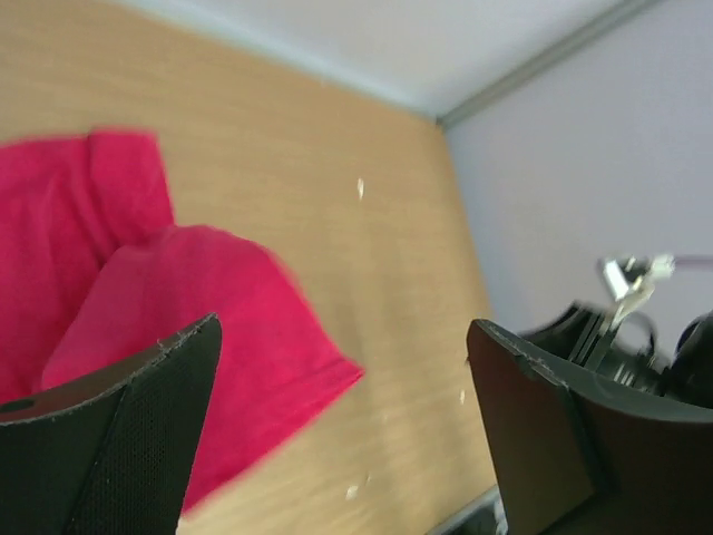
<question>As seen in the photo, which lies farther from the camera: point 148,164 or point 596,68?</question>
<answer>point 596,68</answer>
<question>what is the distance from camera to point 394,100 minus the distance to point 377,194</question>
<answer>4.4 inches</answer>
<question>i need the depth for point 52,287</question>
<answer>14.8 inches</answer>
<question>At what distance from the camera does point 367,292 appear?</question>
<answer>25.6 inches</answer>
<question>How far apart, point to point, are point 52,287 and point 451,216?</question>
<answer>27.2 inches</answer>
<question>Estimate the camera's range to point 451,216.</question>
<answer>34.8 inches</answer>
